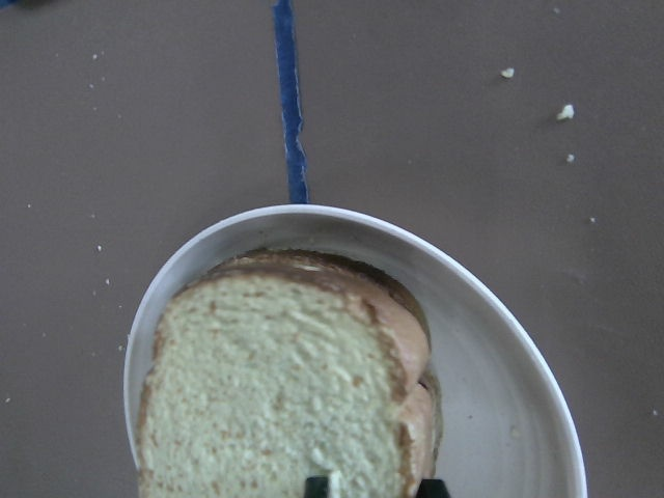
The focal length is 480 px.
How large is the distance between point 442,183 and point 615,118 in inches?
2.36

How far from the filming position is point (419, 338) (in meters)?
0.168

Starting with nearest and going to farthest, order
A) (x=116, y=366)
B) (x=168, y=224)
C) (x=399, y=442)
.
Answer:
(x=399, y=442) → (x=168, y=224) → (x=116, y=366)

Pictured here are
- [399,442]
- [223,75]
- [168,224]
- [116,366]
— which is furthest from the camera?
[116,366]

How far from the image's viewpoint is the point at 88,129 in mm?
257

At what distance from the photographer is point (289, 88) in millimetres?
204

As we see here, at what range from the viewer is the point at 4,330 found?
1.032 feet

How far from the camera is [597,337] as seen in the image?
0.168 metres

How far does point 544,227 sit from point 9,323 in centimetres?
32.3

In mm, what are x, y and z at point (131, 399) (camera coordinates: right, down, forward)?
(-99, 75, 235)

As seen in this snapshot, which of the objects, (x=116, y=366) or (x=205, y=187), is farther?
(x=116, y=366)

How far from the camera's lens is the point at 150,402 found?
7.07 inches

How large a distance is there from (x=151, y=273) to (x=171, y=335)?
0.085 meters

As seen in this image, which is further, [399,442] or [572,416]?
[572,416]

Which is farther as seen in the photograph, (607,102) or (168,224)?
(168,224)

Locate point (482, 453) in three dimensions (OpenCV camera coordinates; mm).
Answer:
(59, 82, 190)

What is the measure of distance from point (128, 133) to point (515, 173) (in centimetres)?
18.8

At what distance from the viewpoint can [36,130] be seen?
10.80 inches

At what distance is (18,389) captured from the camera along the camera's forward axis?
31.8 cm

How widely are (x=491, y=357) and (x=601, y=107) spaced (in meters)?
0.096

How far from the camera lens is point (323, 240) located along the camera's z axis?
7.67 inches

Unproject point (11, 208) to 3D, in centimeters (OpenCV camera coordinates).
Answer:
(-19.7, -2.4, 29.4)
